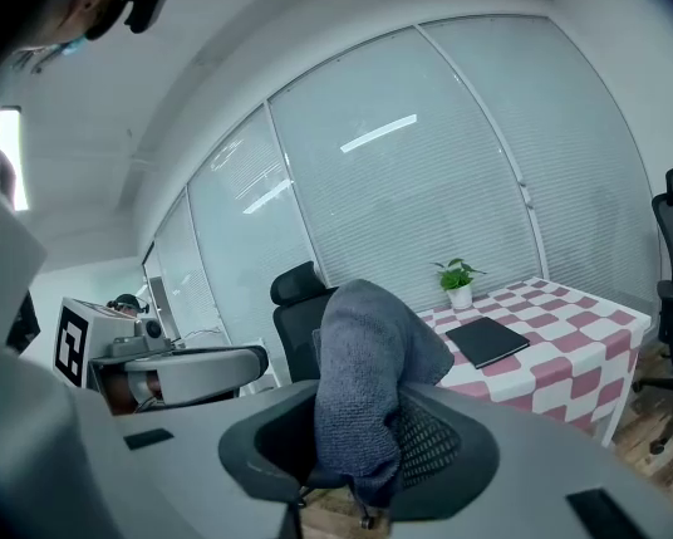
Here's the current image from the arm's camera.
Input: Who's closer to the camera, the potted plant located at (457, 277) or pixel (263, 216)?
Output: The potted plant located at (457, 277).
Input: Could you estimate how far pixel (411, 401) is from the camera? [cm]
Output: 7.2 cm.
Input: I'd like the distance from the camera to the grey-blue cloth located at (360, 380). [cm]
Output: 7.9 cm.
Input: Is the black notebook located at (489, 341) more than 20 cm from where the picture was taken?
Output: Yes.
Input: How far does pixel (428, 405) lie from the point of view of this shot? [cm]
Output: 6.3 cm.
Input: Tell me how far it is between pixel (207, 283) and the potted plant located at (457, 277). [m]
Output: 1.849 m.
